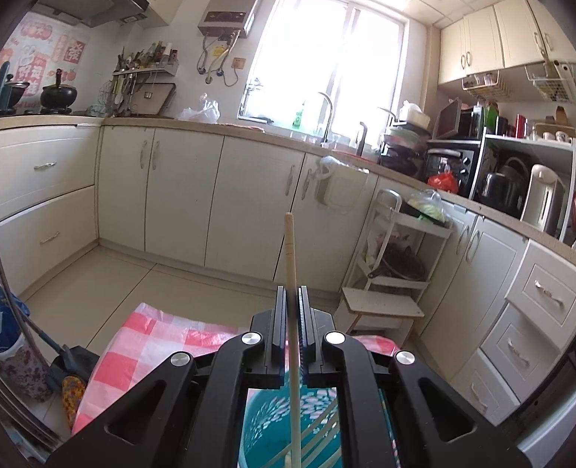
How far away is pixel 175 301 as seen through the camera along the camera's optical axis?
3.107 feet

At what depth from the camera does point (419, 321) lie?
979 millimetres

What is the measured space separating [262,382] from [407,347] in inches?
46.86

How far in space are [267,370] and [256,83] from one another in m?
1.677

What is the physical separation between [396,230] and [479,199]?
51.6 cm

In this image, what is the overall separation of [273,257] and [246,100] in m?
1.086

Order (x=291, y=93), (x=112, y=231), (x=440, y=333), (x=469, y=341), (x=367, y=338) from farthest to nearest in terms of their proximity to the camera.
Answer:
(x=291, y=93) > (x=112, y=231) > (x=440, y=333) > (x=469, y=341) > (x=367, y=338)

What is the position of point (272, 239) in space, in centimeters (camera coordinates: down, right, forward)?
(2.4, -7.3, 110.8)

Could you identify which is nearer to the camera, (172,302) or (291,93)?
(172,302)

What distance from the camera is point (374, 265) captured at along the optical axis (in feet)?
3.010

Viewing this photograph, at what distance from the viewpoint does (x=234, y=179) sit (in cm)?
100.3

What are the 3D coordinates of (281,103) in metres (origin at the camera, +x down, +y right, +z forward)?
(-0.906, -0.048, 1.410)

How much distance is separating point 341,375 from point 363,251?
1115mm

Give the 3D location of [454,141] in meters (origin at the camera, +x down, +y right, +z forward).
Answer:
(-0.574, 1.032, 1.062)

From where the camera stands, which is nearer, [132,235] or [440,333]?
[440,333]

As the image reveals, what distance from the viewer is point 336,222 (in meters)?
1.085

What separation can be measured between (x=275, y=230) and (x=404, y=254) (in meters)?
0.652

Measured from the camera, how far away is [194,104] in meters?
1.320

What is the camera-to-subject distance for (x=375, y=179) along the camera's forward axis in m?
1.022

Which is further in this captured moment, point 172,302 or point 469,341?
point 172,302

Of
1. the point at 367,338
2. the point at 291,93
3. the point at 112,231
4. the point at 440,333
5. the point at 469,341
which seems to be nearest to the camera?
the point at 367,338

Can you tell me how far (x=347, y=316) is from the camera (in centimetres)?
83.8

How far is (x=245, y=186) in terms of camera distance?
3.339 feet
